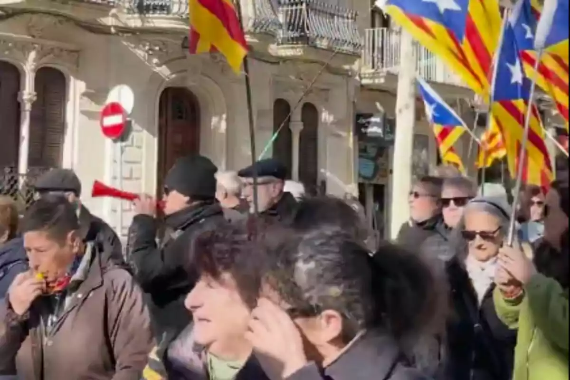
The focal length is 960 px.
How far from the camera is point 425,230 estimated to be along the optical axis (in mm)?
6043

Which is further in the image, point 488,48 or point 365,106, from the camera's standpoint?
point 365,106

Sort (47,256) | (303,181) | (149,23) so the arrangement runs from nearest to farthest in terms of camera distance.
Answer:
(47,256), (149,23), (303,181)

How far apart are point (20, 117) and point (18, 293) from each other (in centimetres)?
1176

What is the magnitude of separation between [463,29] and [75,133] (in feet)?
30.2

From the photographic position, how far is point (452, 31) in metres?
7.41

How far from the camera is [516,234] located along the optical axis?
4914 mm

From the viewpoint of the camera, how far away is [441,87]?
22781 mm

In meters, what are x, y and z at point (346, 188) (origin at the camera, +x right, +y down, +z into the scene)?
(1.28, -0.03, 20.05)

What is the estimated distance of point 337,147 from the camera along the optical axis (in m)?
20.0

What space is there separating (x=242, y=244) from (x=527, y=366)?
3.80 feet

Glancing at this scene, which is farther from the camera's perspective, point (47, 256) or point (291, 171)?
point (291, 171)

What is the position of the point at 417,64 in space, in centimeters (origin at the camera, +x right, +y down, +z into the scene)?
(310, -294, 2233)

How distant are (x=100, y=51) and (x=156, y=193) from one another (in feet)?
8.50

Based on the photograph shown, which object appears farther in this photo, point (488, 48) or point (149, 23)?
point (149, 23)

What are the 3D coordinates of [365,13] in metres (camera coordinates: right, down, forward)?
(1.80, -3.91, 21.19)

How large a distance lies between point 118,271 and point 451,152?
39.2 feet

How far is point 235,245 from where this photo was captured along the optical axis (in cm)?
284

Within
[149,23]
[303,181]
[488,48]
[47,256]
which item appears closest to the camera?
[47,256]

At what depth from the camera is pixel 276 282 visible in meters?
2.52

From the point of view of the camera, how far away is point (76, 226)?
150 inches

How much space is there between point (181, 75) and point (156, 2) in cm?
138

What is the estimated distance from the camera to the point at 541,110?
2739cm
